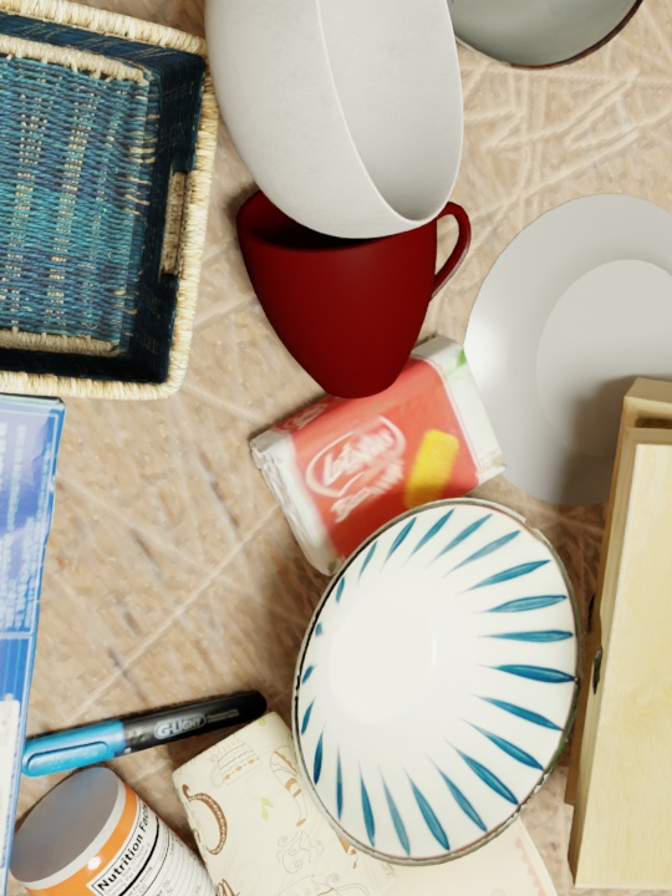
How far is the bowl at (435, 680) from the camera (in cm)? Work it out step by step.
Endpoints: (442, 499), (439, 862)
Physical size ≈ 18.2 cm
Size in pixels = √((442 - 439)² + (862 - 499)²) = 363 px
Focal length ≈ 1140 px
Distance = focal length × physical size / size in pixels = 1140 × 18.2 / 363 = 57.2 cm
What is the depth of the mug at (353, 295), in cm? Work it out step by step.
Endpoints: (237, 241), (471, 241)
Physical size ≈ 10.7 cm
Size in pixels = 471 - 237 = 234 px
Distance = focal length × physical size / size in pixels = 1140 × 10.7 / 234 = 52.1 cm
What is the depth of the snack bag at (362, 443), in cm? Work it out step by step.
Endpoints: (280, 509), (481, 401)
Physical size ≈ 11.3 cm
Size in pixels = √((481 - 280)² + (509 - 401)²) = 228 px
Distance = focal length × physical size / size in pixels = 1140 × 11.3 / 228 = 56.5 cm
